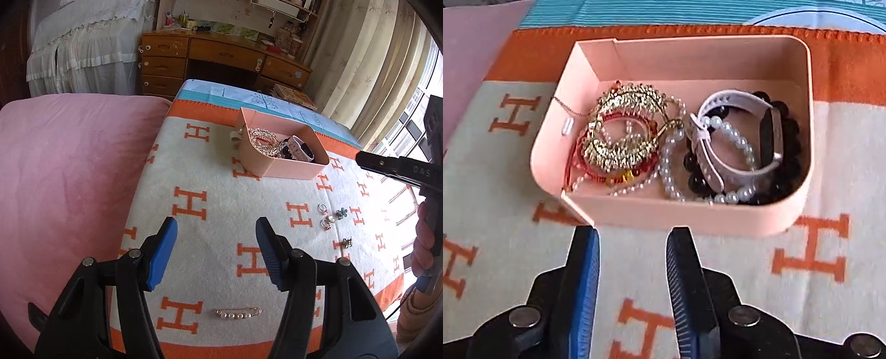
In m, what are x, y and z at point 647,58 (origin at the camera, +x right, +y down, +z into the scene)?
(-0.013, -0.094, 0.302)

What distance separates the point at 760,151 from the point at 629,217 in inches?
3.77

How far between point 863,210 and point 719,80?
0.488 feet

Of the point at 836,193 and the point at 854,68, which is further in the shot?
the point at 854,68

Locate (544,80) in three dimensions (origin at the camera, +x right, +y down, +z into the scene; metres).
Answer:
(-0.113, -0.093, 0.363)

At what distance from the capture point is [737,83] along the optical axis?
0.998 feet

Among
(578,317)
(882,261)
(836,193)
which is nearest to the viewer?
(578,317)

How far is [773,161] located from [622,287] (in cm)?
12.4

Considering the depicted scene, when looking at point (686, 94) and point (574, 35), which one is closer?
point (686, 94)

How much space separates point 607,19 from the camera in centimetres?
38.8

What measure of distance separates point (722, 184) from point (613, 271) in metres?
0.092

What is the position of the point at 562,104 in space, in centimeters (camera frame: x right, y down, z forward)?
(-7.5, -5.5, 28.6)

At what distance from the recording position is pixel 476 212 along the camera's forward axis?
12.22 inches

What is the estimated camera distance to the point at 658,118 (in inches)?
11.31

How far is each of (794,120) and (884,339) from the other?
0.506 ft

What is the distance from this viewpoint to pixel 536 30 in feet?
1.331

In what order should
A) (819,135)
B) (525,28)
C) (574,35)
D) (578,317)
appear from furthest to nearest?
1. (525,28)
2. (574,35)
3. (819,135)
4. (578,317)

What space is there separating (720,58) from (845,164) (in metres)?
0.119

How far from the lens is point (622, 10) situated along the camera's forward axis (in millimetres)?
388

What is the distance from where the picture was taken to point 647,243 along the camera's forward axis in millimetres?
264

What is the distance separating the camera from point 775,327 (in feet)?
0.256

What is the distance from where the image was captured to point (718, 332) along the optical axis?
7.8 centimetres
